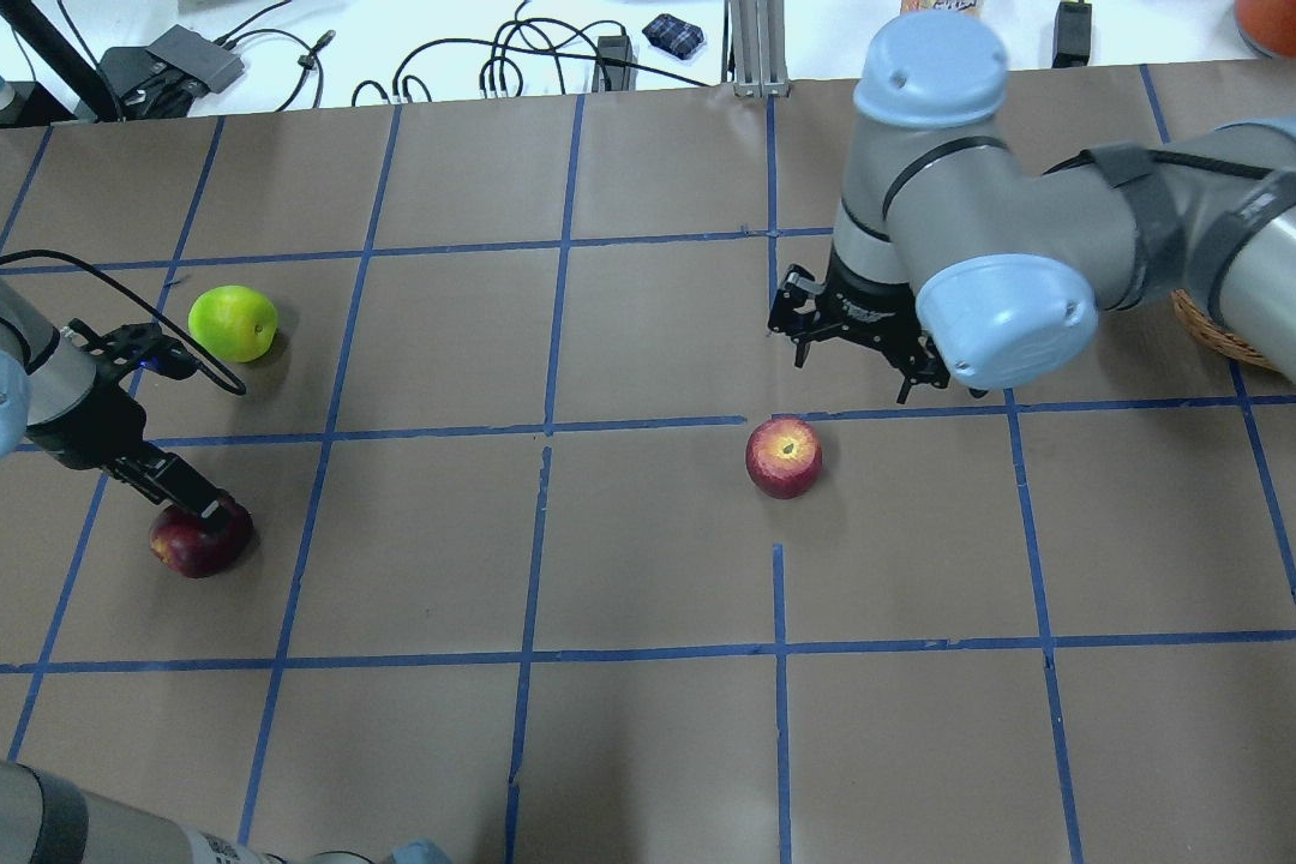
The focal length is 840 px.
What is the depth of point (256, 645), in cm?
81.3
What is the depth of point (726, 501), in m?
0.848
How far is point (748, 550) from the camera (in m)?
0.825
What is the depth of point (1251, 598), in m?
0.779
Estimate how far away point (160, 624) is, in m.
0.831
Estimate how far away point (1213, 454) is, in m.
0.839
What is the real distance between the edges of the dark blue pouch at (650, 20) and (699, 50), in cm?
8.8
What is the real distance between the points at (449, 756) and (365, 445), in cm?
34.1
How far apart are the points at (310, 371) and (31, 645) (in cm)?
37.0
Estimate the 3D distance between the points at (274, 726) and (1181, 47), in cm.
137.3
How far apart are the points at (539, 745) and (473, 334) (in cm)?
45.5
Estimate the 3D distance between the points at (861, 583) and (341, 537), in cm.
53.0
